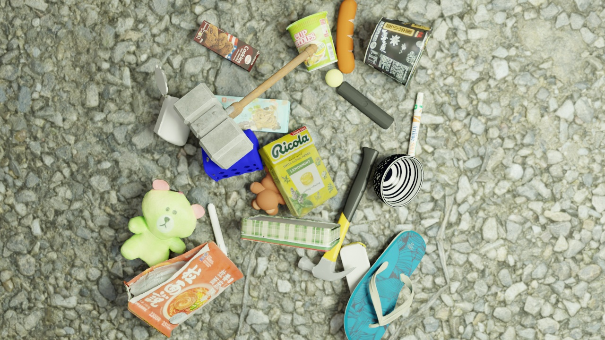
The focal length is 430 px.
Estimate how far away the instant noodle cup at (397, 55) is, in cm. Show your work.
Opposite edges: (420, 24), (394, 80)
Physical size parallel to the image plane ≈ 13.3 cm
Size in pixels = √((420 − 394)² + (80 − 24)²) = 62 px
Distance = focal length × physical size ÷ size in pixels = 430 × 13.3 ÷ 62 = 92.2 cm
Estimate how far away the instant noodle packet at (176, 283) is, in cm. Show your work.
Opposite edges: (137, 317), (220, 249)
Physical size parallel to the image plane ≈ 24.4 cm
Size in pixels = √((220 − 137)² + (317 − 249)²) = 107 px
Distance = focal length × physical size ÷ size in pixels = 430 × 24.4 ÷ 107 = 98.1 cm
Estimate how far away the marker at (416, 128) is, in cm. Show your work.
Opposite edges: (420, 91), (410, 155)
Physical size parallel to the image plane ≈ 14.9 cm
Size in pixels = √((420 − 410)² + (155 − 91)²) = 65 px
Distance = focal length × physical size ÷ size in pixels = 430 × 14.9 ÷ 65 = 98.6 cm
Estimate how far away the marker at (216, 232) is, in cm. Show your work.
Opposite edges: (210, 203), (225, 254)
Physical size parallel to the image plane ≈ 12.7 cm
Size in pixels = √((225 − 210)² + (254 − 203)²) = 53 px
Distance = focal length × physical size ÷ size in pixels = 430 × 12.7 ÷ 53 = 103.0 cm
